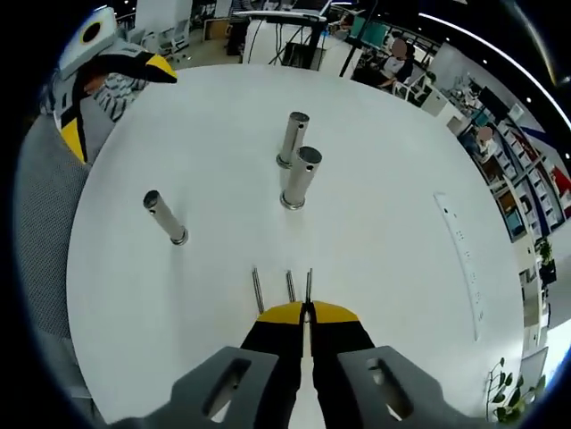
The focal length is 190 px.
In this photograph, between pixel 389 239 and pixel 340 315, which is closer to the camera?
pixel 340 315

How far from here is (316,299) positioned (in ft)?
0.504

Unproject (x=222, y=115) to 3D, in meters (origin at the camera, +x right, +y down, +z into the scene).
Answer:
(-0.111, -0.153, 0.236)

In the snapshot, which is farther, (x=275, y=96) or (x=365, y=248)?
(x=275, y=96)

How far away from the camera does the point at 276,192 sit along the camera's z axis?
195mm

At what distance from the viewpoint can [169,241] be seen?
0.468 feet

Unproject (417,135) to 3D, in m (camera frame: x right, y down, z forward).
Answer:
(0.317, -0.220, 0.392)

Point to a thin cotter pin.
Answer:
[310, 284]

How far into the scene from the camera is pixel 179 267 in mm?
136

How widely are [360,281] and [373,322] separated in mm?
44

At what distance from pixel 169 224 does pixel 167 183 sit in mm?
79

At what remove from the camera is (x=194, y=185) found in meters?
0.175

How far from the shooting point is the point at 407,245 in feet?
0.683

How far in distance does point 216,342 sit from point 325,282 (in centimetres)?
10.9

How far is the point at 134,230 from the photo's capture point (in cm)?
13.5

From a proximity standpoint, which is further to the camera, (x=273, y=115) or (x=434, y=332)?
(x=273, y=115)

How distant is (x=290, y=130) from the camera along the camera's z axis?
175mm

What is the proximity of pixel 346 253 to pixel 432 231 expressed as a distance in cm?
16.5
